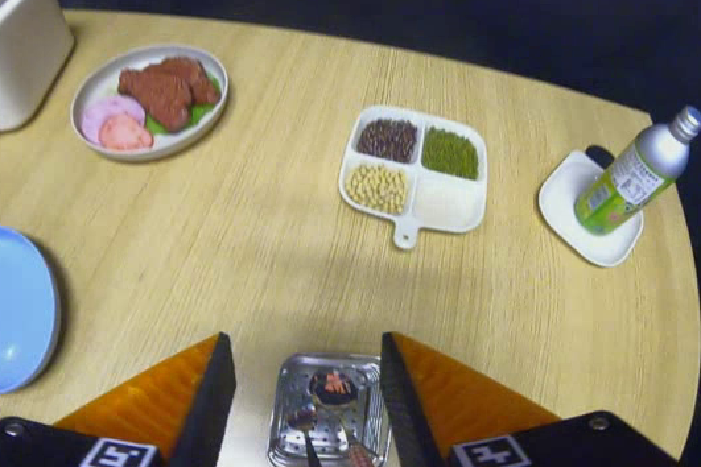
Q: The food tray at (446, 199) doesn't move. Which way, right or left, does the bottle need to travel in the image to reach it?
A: left
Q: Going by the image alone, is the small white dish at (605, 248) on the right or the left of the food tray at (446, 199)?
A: right
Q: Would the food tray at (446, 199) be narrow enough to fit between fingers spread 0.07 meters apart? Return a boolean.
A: false
